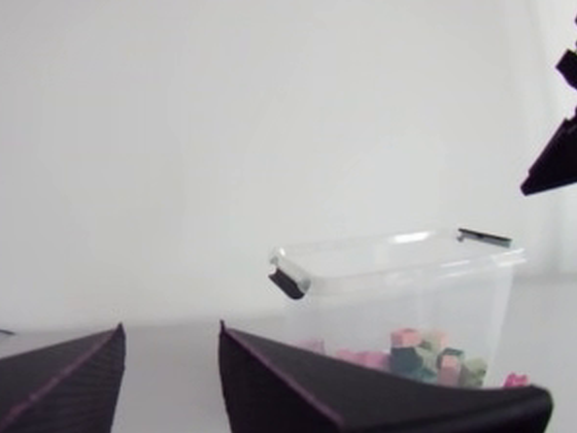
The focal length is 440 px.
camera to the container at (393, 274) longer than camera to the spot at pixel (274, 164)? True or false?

False.

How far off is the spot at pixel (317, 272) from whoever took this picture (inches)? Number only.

22.3

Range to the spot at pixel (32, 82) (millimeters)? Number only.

679

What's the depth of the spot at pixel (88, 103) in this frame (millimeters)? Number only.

712

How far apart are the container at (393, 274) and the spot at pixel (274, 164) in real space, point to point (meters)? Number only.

0.449

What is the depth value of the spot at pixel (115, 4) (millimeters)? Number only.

706

